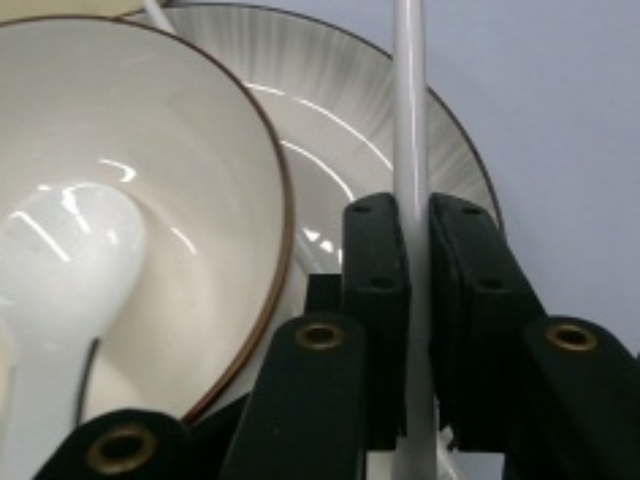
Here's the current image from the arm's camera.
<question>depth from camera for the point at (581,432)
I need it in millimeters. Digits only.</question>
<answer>57</answer>
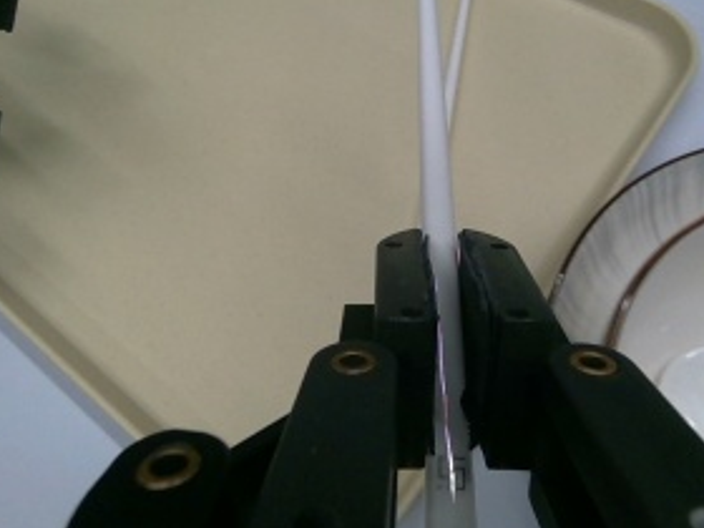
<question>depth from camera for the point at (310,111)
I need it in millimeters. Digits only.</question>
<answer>286</answer>
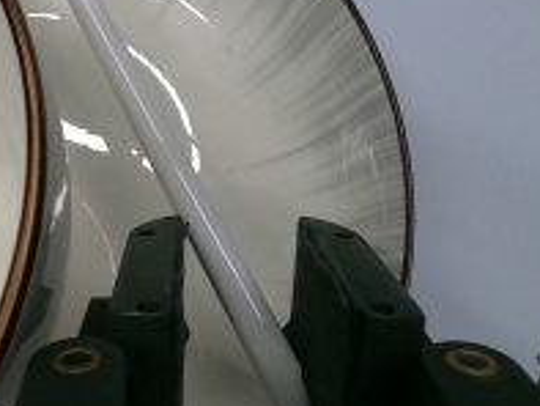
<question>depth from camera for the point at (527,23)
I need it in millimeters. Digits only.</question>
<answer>227</answer>
